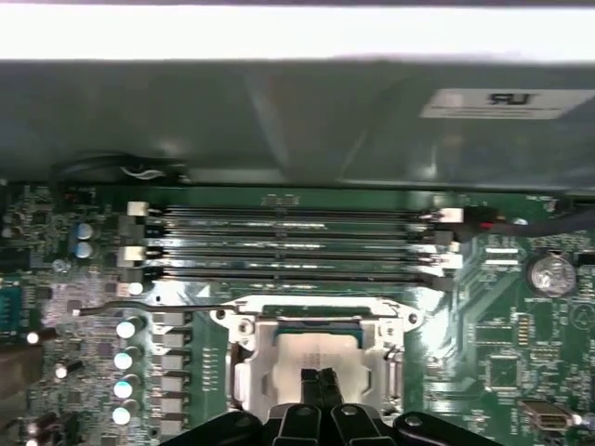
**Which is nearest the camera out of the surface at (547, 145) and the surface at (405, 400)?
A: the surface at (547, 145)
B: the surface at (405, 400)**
A

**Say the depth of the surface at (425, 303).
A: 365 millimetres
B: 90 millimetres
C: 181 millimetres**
C

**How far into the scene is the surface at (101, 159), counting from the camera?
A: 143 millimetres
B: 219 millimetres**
A

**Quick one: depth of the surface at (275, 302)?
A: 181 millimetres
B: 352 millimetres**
A

